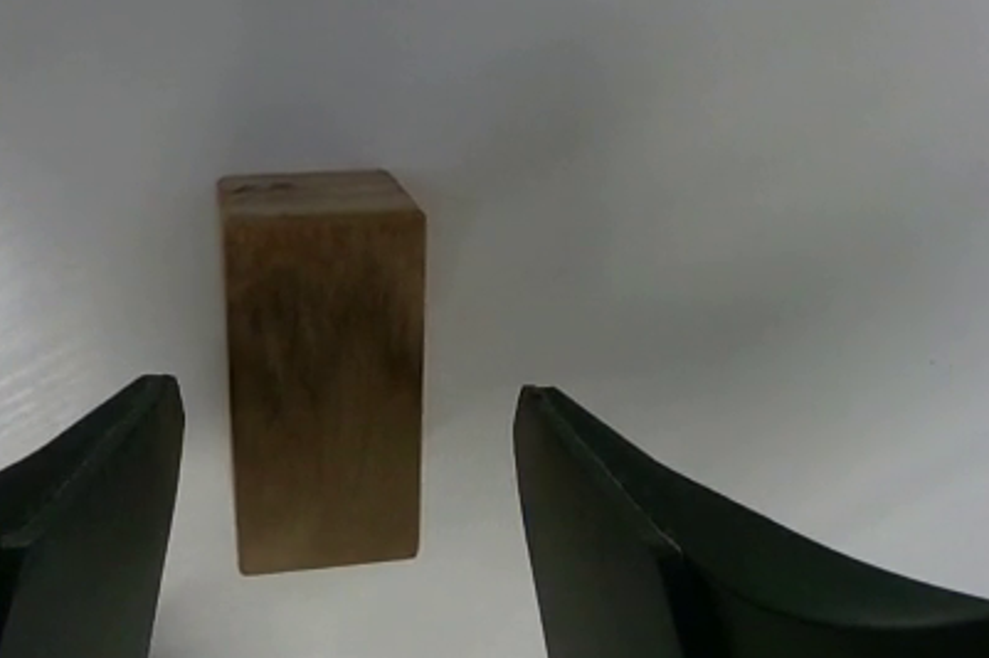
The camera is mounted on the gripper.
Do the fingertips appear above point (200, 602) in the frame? yes
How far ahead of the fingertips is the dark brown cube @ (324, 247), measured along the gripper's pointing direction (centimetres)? 1.3 centimetres
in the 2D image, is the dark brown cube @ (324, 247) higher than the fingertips yes
